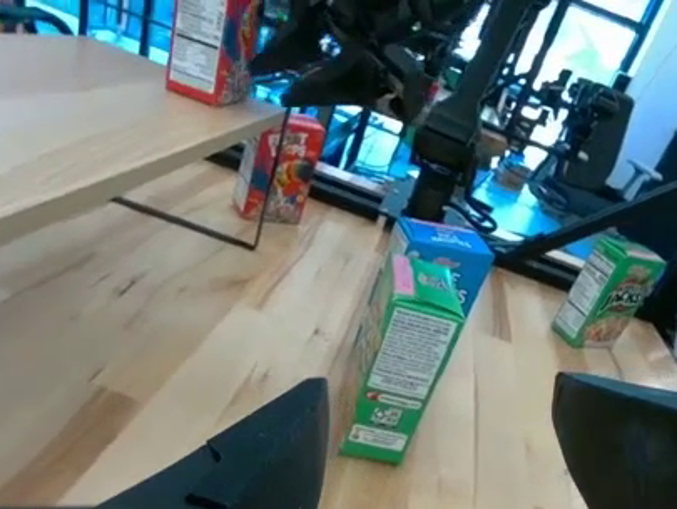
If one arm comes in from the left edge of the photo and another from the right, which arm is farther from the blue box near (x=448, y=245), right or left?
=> left
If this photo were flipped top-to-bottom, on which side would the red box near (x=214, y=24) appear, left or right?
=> left
